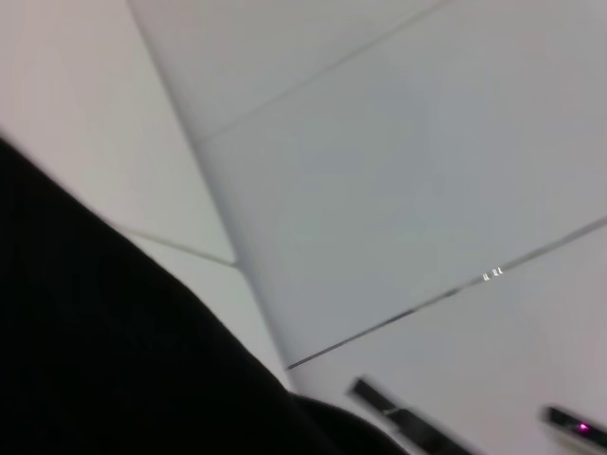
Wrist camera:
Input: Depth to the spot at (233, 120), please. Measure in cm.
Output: 85.0cm.
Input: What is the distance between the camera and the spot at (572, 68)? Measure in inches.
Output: Looks like 28.7in.
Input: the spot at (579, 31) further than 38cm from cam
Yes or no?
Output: Yes.
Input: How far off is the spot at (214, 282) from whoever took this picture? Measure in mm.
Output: It's about 710mm away.
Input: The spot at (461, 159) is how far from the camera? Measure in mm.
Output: Somewhere near 752mm.
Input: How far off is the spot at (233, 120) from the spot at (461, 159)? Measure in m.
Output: They're about 0.329m apart.
